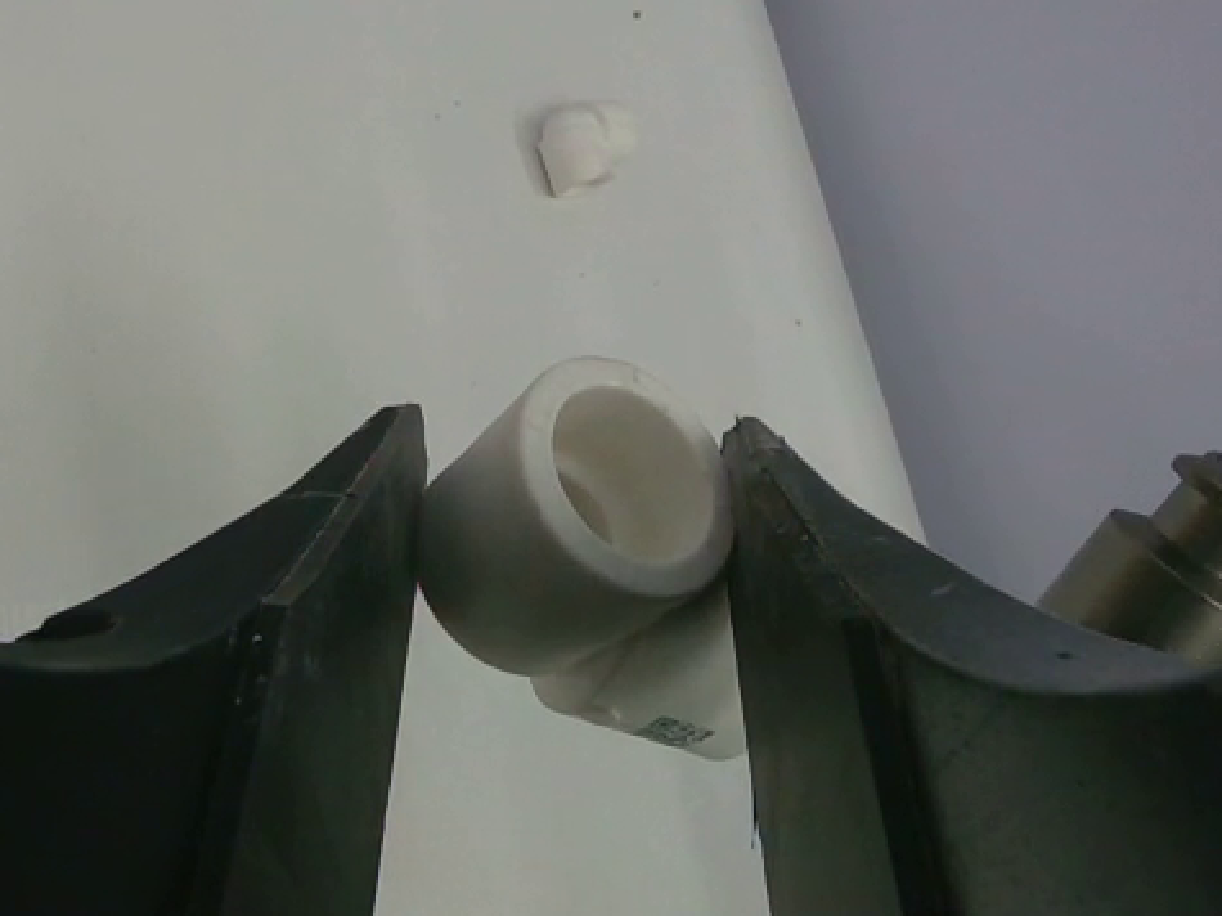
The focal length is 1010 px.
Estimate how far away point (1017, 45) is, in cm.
74.7
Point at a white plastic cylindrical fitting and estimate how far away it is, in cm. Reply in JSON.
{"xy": [577, 521], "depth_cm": 11.8}
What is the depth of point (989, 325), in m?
0.76
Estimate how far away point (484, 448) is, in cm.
12.9
